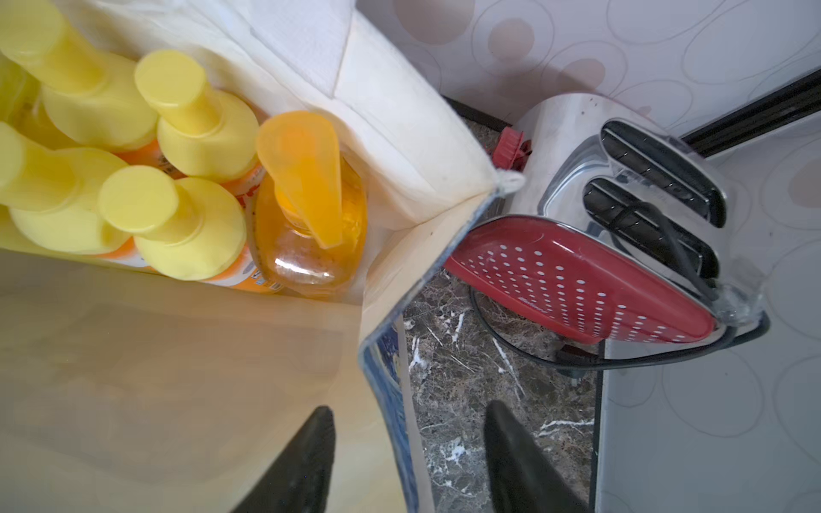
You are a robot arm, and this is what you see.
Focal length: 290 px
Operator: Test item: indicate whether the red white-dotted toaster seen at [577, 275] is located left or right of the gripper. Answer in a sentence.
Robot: For alignment with the red white-dotted toaster seen at [577, 275], the direction of travel is right.
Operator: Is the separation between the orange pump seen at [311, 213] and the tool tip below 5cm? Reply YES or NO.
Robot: NO
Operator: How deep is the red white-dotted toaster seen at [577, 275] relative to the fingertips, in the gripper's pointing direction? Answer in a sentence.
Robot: The approach depth from the fingertips to the red white-dotted toaster seen at [577, 275] is about 158mm.
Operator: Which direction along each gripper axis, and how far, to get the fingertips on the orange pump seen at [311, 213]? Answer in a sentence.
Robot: The TCP reaches the orange pump seen at [311, 213] after a tool-frame translation of 38mm to the left, 52mm up and 41mm forward.
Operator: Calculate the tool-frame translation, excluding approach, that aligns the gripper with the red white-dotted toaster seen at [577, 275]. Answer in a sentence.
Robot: To center the red white-dotted toaster seen at [577, 275] on the tool axis, the gripper moves 147mm to the right and 40mm down.
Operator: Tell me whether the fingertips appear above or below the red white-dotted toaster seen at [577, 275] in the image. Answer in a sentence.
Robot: The fingertips appear below the red white-dotted toaster seen at [577, 275] in the image.
